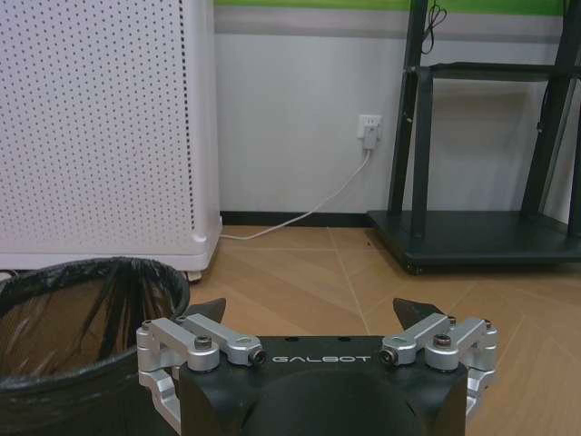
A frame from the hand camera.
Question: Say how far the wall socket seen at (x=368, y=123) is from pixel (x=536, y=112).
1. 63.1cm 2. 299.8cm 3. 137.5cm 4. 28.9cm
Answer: 1.

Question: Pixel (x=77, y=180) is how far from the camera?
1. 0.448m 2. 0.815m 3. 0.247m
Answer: 2.

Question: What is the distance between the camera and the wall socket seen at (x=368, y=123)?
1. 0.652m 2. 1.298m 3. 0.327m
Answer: 2.

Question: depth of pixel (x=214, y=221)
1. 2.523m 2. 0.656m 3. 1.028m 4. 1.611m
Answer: 3.

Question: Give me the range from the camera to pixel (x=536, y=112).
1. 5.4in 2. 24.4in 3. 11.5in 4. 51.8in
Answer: 4.

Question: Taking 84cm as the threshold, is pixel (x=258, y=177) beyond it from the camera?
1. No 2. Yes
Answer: 2.

